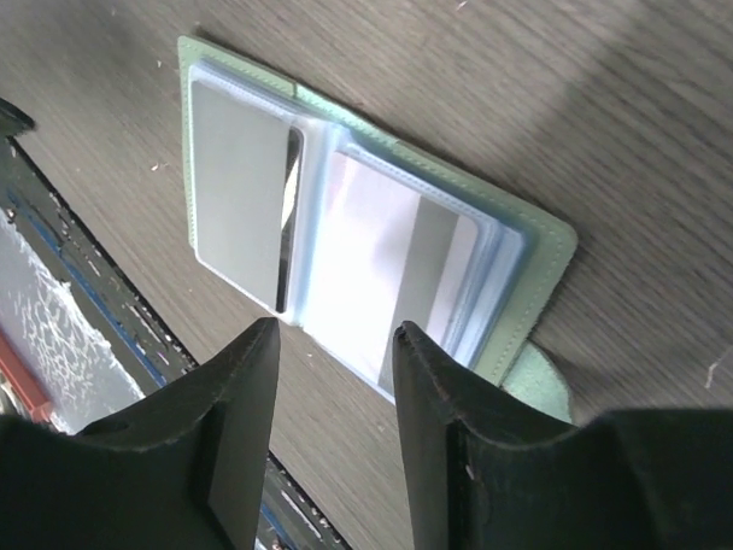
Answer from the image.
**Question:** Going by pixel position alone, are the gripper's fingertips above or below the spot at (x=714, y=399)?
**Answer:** In the frame, the gripper's fingertips are above the spot at (x=714, y=399).

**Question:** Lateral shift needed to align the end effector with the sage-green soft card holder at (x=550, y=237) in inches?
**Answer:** Roughly 2.3in to the right for the sage-green soft card holder.

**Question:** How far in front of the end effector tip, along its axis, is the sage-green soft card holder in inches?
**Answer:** I'd say 0.5in.

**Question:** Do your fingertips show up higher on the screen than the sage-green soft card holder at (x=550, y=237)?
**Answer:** No.

